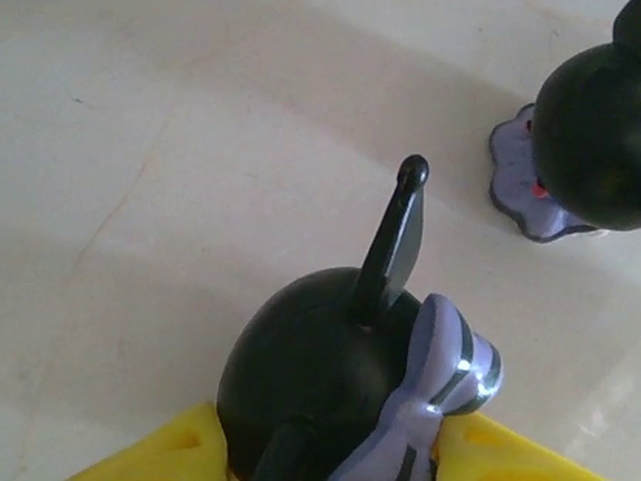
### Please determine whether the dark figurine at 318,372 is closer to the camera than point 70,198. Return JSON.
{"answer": true}

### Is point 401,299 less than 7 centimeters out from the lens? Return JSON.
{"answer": false}

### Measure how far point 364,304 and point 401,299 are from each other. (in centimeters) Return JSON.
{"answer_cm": 0.8}

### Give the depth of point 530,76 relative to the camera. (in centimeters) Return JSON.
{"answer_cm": 15.5}

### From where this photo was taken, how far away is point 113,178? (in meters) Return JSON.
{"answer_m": 0.128}

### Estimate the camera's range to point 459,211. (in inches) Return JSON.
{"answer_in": 5.6}

